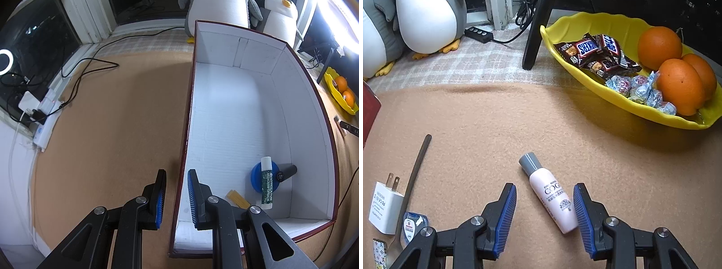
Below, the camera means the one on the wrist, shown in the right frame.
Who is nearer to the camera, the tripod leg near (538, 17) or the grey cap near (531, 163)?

grey cap

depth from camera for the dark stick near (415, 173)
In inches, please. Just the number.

5.8

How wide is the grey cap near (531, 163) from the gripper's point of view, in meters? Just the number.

0.014

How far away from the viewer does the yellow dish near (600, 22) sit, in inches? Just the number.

8.5

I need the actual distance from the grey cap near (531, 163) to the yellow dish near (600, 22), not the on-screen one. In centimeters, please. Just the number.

23.7

